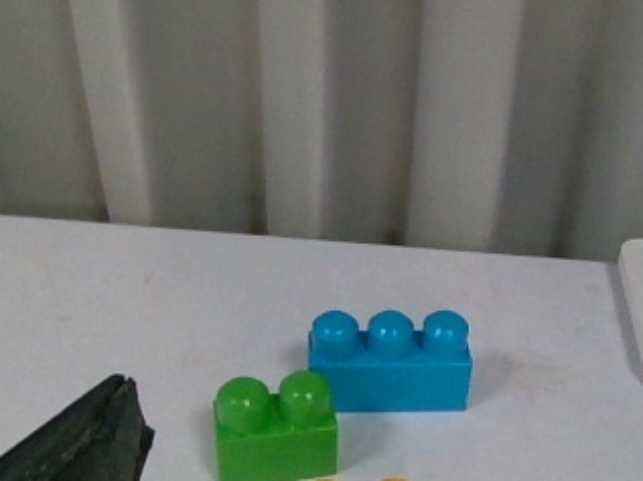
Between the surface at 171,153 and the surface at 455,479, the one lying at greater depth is the surface at 171,153.
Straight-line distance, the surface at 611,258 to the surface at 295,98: 11.9 in.
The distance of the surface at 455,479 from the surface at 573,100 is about 13.6 in.
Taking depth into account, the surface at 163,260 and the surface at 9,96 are 8.3 in apart.
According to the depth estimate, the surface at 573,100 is 25.5 in from the camera.
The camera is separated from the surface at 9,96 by 27.9 in.
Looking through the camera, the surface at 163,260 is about 24.9 in away.
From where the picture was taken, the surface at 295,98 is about 25.4 in away.
